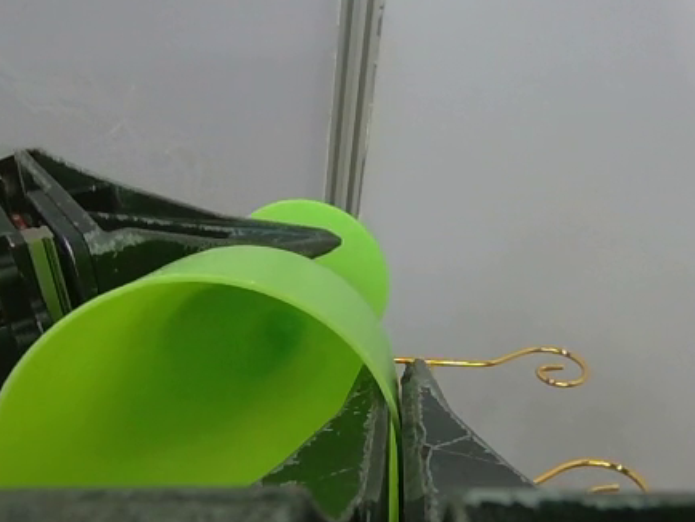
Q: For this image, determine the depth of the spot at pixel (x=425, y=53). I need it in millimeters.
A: 630 millimetres.
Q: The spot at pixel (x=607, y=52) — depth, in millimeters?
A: 474 millimetres.
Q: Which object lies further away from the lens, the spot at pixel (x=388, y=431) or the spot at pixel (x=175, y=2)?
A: The spot at pixel (x=175, y=2).
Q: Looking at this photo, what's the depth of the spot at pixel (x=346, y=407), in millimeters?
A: 109 millimetres.
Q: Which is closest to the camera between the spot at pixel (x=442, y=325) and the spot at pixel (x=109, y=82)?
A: The spot at pixel (x=109, y=82).
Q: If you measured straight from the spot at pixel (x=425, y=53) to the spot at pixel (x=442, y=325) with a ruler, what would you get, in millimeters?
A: 287 millimetres.
